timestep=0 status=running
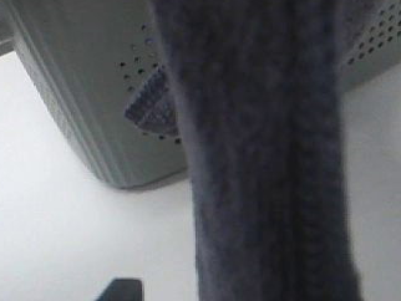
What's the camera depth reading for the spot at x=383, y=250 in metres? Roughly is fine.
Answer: The spot at x=383, y=250 sits about 0.40 m away.
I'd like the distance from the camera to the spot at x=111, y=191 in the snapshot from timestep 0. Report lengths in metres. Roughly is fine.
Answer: About 0.50 m from the camera.
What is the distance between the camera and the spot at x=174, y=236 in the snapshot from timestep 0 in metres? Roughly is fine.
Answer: It's roughly 0.45 m from the lens.
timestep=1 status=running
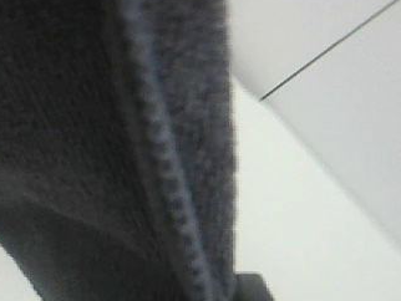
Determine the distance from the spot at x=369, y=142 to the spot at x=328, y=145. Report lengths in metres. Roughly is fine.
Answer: Somewhere around 0.06 m.
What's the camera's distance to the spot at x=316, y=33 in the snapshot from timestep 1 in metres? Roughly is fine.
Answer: 0.77 m from the camera.
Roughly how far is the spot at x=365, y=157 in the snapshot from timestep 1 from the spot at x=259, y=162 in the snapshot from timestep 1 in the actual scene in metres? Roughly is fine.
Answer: 0.17 m or so.
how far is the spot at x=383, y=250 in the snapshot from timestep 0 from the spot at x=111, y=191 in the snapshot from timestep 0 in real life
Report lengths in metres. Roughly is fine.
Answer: The distance is about 0.22 m.
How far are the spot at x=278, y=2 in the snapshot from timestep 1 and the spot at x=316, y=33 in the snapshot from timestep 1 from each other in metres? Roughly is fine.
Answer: approx 0.06 m
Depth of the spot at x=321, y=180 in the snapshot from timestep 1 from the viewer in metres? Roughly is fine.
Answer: Close to 0.90 m.
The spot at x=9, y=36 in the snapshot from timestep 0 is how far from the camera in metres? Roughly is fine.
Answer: About 0.43 m from the camera.
